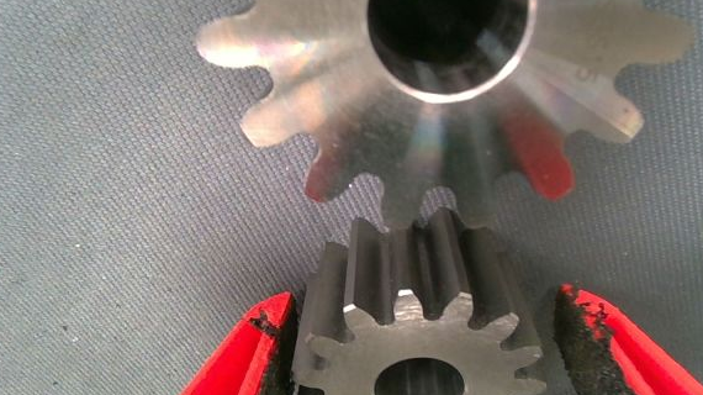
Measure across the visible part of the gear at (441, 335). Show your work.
True span ≈ 3.9 cm
Edges: (295, 353), (533, 325)
Span in the image = √((533 - 295)² + (353 - 325)²) = 240 px
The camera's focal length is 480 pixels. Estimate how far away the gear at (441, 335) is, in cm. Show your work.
Distance = focal length · true span / span in the image = 480 · 3.9 / 240 = 7.8 cm
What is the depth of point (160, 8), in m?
0.072
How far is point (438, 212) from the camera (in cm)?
9.0
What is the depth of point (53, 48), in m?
0.075
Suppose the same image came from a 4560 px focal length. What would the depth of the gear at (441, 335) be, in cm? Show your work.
Distance = focal length · true span / span in the image = 4560 · 3.9 / 240 = 74.1 cm
